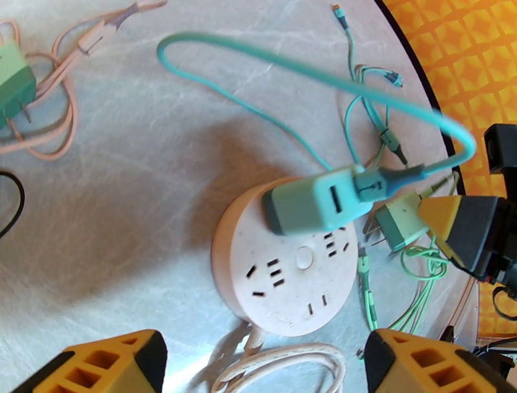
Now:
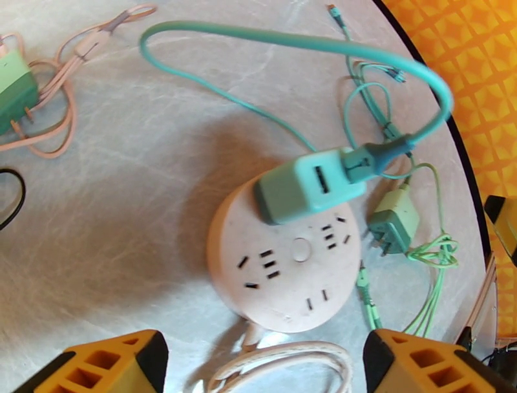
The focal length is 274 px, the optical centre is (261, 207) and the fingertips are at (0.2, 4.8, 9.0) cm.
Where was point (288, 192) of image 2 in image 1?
[301, 209]
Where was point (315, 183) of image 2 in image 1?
[330, 203]
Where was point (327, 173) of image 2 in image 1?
[341, 193]
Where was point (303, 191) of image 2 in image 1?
[319, 210]
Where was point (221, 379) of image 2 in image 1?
[226, 381]
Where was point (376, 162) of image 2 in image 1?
[388, 186]
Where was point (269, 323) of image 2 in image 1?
[273, 328]
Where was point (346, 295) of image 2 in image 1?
[342, 300]
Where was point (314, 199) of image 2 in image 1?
[329, 218]
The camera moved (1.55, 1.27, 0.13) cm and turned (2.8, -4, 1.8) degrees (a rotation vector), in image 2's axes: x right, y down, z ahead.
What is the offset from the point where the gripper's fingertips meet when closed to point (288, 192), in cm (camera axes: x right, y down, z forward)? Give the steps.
Match in image 1: (301, 209)
Lens distortion: small
With the camera's turn undone = (301, 209) rotated by (-2.8, 4, -1.8) degrees = (321, 221)
Disparity in x = 321 - 288 = 33 px
Pixels from centre = 321 - 261 = 60 px
Depth = (focal length * move right - pixels from centre * move ahead) / disparity = (274 * 1.55 - 60 * 0.13) / 33 = (424.7 - 7.8) / 33 = 416.9 / 33 = 12.6 cm
Right of the camera = (x - centre x) * depth / focal length = (288 - 261) * 12.6 / 274 = 1.2 cm
Down from the camera = (y - centre y) * depth / focal length = (192 - 207) * 12.6 / 274 = -0.7 cm
Offset = (right, down, depth) - fingertips = (1.2, -0.7, 12.6) - (0.2, 4.8, 9.0) = (1.0, -5.5, 3.6) cm
Is that point where the fingertips would close? no
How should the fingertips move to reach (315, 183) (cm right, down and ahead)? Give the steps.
Match in image 1: (330, 203)
Lens distortion: small
With the camera's turn undone = (330, 203) rotated by (-2.8, 4, -1.8) degrees = (351, 214)
Disparity in x = 351 - 315 = 36 px
Pixels from centre = 351 - 261 = 90 px
Depth = (focal length * move right - pixels from centre * move ahead) / disparity = (274 * 1.55 - 90 * 0.13) / 36 = (424.7 - 11.7) / 36 = 413 / 36 = 11.5 cm
Right of the camera = (x - centre x) * depth / focal length = (315 - 261) * 11.5 / 274 = 2.3 cm
Down from the camera = (y - centre y) * depth / focal length = (183 - 207) * 11.5 / 274 = -1.0 cm
Offset = (right, down, depth) - fingertips = (2.3, -1.0, 11.5) - (0.2, 4.8, 9.0) = (2.1, -5.8, 2.5) cm
Is that point where the fingertips would close? no
